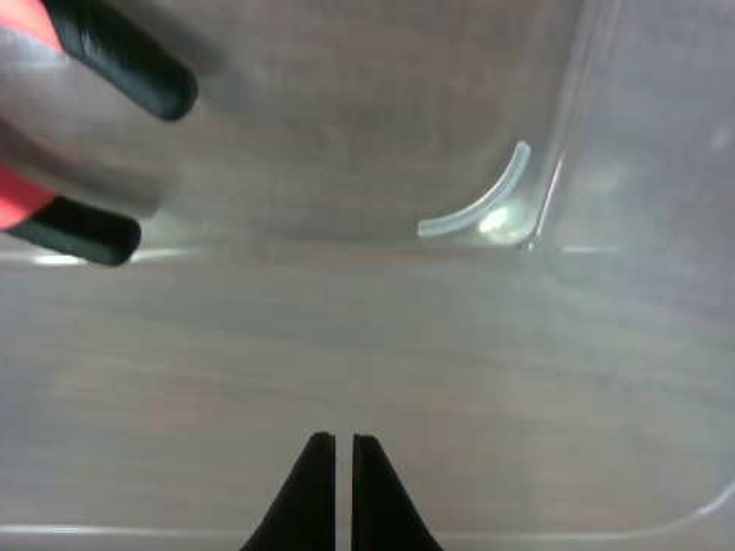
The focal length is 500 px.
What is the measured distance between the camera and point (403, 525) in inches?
2.40

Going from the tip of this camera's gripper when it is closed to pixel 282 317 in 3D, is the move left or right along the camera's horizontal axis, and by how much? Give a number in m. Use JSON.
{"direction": "left", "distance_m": 0.025}

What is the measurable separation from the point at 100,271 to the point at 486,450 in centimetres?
17.6

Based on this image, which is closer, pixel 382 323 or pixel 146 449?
pixel 382 323

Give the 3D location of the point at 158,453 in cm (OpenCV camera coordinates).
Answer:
(-9.9, 8.4, 22.9)

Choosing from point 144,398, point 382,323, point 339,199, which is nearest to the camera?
point 339,199

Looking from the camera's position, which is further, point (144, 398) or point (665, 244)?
point (144, 398)

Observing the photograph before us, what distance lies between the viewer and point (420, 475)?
0.240m

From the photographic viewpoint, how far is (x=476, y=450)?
227mm

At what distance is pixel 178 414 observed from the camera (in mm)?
210

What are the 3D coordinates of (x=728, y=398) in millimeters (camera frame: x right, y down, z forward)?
(143, 49, 203)

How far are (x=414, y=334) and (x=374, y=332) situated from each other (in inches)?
0.56

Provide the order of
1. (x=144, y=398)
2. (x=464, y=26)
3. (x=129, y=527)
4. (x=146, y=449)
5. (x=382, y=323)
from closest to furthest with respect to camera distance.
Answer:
(x=464, y=26)
(x=382, y=323)
(x=144, y=398)
(x=146, y=449)
(x=129, y=527)

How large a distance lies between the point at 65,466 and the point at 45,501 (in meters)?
0.044

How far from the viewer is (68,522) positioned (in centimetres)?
27.4

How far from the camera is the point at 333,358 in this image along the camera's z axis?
0.188 meters

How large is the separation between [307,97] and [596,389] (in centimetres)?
15.7

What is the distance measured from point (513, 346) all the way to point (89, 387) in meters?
0.170

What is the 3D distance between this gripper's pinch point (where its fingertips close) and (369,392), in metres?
0.107

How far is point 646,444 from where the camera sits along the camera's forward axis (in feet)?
0.733

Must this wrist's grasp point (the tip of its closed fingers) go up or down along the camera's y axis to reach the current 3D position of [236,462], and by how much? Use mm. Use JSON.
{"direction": "down", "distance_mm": 55}

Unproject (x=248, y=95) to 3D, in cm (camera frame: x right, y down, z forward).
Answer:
(-3.1, -4.6, 12.6)

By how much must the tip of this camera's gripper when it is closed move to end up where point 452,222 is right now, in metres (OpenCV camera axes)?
(0.030, -0.050, 0.056)

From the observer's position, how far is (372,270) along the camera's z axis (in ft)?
0.530

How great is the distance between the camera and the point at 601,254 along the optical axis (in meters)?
0.159

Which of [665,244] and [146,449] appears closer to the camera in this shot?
[665,244]

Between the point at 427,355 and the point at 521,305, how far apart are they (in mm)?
39
